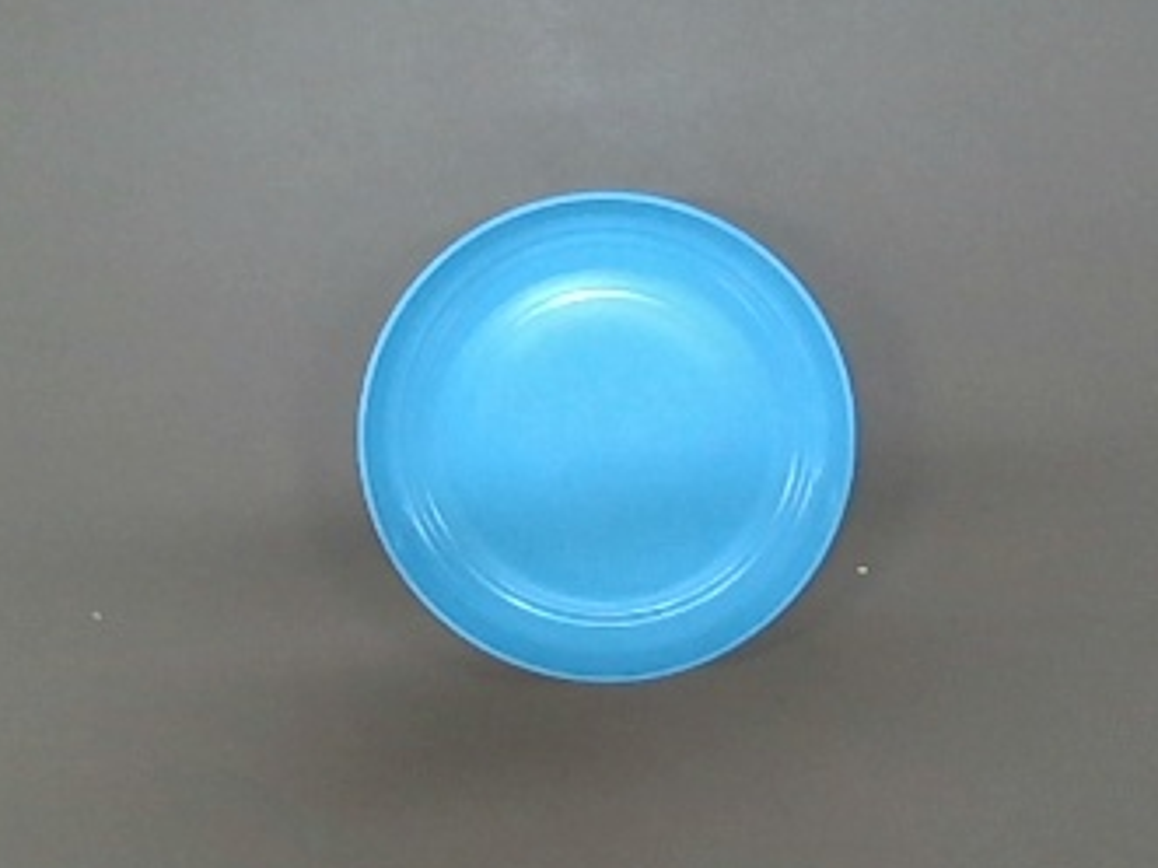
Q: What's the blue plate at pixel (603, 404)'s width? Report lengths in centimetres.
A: The real width of the blue plate at pixel (603, 404) is roughly 19.8 cm.
